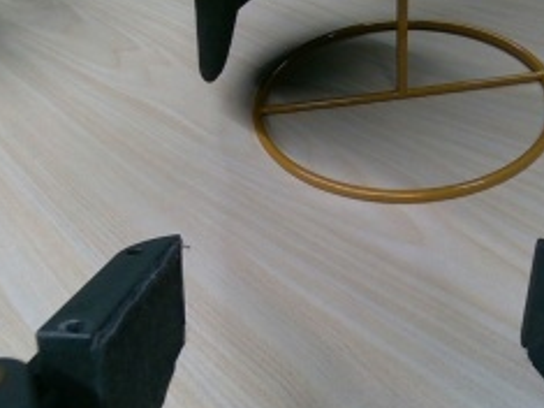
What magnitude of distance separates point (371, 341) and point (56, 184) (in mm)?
181

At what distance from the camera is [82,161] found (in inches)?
10.88

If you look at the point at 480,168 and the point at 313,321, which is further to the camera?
the point at 480,168

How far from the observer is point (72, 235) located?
237 millimetres

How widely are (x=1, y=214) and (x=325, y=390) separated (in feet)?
0.606

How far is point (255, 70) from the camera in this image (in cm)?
31.4

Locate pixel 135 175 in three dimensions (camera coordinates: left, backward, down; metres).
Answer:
(0.069, -0.261, -0.014)

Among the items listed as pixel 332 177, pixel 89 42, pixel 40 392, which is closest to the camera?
pixel 40 392

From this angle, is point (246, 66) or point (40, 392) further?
point (246, 66)

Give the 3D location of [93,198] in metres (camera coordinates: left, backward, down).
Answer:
(0.087, -0.254, -0.003)

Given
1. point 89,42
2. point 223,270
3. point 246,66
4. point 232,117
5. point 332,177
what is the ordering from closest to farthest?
point 223,270 → point 332,177 → point 232,117 → point 246,66 → point 89,42

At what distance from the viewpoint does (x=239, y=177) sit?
248 millimetres

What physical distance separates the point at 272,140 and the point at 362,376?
0.137 meters

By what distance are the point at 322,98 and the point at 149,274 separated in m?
0.212

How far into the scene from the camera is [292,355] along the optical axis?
0.177 meters

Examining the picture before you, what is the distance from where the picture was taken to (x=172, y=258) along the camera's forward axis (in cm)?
9.3

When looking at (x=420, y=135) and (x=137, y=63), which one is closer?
(x=420, y=135)

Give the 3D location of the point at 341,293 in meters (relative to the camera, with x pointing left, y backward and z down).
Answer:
(-0.027, -0.192, 0.034)

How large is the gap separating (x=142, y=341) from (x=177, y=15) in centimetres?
35.1

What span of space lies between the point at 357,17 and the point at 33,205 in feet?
0.769

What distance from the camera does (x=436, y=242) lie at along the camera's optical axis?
202 mm

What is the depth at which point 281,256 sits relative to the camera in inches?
8.24

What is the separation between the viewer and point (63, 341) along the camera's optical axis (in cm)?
6.5
